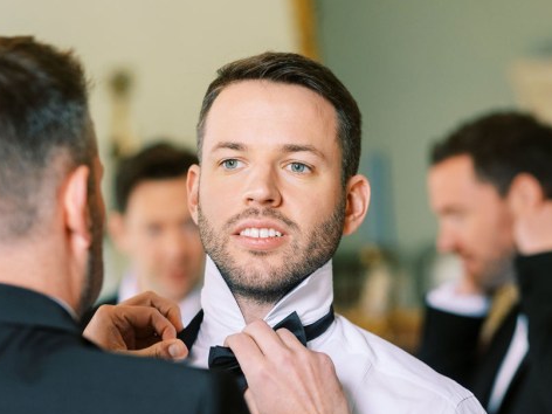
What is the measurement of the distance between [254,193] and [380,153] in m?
5.19

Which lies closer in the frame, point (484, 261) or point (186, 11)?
point (484, 261)

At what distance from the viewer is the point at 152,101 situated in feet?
11.3

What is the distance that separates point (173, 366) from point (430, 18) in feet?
19.0

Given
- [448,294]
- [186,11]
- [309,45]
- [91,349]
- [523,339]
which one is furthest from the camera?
[309,45]

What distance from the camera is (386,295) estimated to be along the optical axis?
5.36m

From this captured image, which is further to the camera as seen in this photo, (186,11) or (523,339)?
(186,11)

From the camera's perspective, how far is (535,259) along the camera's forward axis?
199cm

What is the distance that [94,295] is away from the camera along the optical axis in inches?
40.4

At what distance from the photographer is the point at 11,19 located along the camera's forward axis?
294 centimetres

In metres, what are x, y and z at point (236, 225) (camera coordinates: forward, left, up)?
(1.25, 0.05, -0.02)

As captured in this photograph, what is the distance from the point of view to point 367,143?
6.40 metres

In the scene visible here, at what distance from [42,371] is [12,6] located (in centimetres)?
225

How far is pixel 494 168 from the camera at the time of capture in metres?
2.50

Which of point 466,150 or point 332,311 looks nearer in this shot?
point 332,311

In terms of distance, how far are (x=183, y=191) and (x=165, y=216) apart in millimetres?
86

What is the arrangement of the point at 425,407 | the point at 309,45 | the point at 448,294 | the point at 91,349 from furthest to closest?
the point at 309,45, the point at 448,294, the point at 425,407, the point at 91,349

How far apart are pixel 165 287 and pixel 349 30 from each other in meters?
3.87

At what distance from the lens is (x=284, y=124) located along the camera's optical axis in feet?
4.17

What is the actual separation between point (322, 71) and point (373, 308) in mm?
4019

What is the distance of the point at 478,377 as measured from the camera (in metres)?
2.31

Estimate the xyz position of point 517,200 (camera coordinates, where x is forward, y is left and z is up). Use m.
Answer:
(2.45, -0.59, 0.02)

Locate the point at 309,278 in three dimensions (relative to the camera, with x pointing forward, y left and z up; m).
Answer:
(1.26, -0.04, -0.09)
